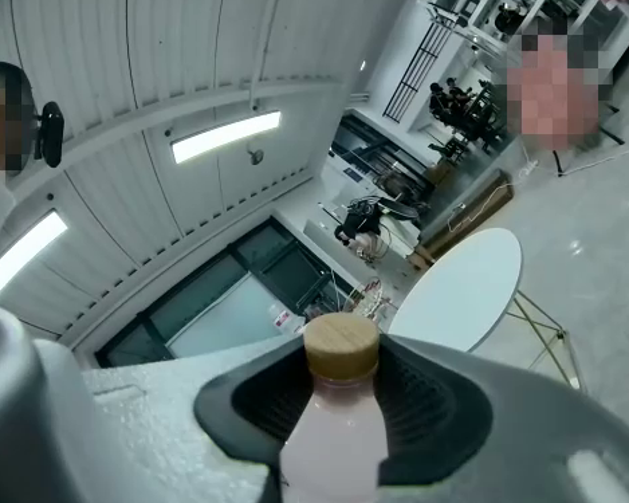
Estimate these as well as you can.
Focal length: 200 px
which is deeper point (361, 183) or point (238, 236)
Point (361, 183)
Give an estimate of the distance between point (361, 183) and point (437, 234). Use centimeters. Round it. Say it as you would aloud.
Two hundred twenty-six centimetres
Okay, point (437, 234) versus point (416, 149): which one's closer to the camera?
Point (437, 234)
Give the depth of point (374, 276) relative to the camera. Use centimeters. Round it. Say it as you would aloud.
Two hundred seventy-seven centimetres
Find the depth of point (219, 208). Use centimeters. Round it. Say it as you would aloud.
Two hundred ninety-five centimetres
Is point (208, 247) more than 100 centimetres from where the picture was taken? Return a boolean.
True
